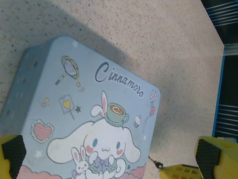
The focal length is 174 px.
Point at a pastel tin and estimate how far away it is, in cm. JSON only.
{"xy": [75, 103], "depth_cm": 15.0}
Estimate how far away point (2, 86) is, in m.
0.179
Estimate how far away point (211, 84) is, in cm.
64.2
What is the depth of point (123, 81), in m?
0.191
